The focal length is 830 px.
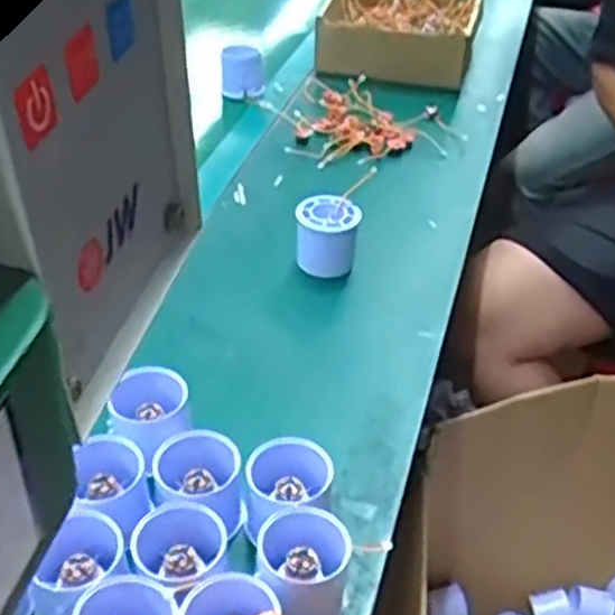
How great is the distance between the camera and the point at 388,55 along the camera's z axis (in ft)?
3.347

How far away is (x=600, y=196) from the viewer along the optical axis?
3.654 feet

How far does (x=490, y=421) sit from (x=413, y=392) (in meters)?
0.516

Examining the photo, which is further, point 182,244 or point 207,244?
point 207,244

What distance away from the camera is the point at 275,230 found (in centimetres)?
76.9

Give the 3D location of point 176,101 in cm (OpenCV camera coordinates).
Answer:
(-3.3, -5.2, 21.3)

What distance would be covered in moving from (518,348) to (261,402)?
571 mm

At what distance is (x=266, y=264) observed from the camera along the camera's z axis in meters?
0.741

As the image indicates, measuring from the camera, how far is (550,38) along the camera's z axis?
5.401 ft

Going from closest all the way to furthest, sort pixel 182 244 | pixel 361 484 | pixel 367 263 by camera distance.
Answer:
1. pixel 182 244
2. pixel 361 484
3. pixel 367 263

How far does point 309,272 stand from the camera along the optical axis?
72.9 cm

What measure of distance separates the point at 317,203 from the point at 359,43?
15.43 inches

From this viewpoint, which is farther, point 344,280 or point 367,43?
point 367,43

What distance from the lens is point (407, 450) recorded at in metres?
0.575

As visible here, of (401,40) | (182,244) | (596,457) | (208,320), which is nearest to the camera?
(182,244)

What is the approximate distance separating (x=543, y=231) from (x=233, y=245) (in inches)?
19.68

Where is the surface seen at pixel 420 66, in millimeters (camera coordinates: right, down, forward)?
(137, -290, 1010)

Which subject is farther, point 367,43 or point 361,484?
point 367,43

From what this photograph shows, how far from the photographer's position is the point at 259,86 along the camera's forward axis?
3.246 ft

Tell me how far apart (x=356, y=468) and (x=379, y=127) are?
461 millimetres

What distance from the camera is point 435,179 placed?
0.872m

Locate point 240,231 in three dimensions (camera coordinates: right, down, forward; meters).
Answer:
(-0.061, -0.069, 0.764)
